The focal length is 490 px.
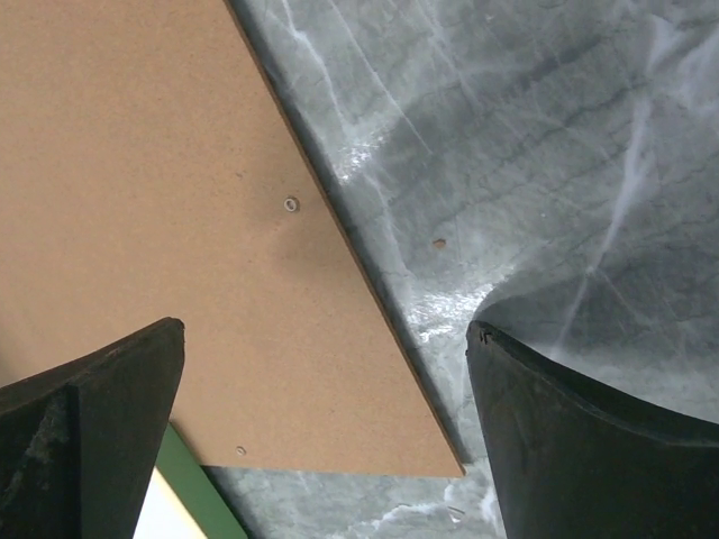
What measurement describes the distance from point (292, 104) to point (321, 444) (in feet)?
0.469

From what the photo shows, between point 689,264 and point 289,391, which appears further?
point 289,391

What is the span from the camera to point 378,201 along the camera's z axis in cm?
14.6

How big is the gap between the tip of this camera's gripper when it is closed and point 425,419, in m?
0.057

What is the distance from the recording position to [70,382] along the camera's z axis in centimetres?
9.0

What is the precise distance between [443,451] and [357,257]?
0.265ft

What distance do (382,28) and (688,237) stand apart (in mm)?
88

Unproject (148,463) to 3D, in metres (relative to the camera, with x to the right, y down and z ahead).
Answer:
(-0.054, 0.049, 0.122)

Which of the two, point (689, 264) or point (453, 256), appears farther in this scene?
point (453, 256)

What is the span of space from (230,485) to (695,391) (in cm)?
24.3

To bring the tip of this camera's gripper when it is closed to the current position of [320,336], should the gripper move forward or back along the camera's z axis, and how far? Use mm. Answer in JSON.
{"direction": "forward", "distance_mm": 32}

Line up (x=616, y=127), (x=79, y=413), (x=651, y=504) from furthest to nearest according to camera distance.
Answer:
(x=616, y=127)
(x=79, y=413)
(x=651, y=504)

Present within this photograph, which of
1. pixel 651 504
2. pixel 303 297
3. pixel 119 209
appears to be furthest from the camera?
pixel 119 209

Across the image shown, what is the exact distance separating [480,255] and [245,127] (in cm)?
8.2

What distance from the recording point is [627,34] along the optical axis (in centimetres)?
10.1

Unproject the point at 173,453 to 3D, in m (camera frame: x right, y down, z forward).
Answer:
(-0.103, 0.101, 0.264)

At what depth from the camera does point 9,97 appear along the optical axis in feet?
0.643

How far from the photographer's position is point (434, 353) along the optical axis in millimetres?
164

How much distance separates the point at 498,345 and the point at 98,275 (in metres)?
0.195

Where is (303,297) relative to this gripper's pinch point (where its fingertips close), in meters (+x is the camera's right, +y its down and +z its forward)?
(-0.009, -0.008, 0.026)

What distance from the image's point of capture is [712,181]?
4.24 inches

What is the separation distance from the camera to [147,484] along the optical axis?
0.122 meters

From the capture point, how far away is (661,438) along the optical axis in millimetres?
64

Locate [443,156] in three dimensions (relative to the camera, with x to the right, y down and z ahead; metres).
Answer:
(0.022, -0.030, 0.131)

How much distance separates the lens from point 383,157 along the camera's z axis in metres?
0.138

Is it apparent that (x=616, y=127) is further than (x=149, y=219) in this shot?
No

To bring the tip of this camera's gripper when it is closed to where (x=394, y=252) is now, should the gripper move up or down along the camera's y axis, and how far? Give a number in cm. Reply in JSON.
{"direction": "up", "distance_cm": 2.3}
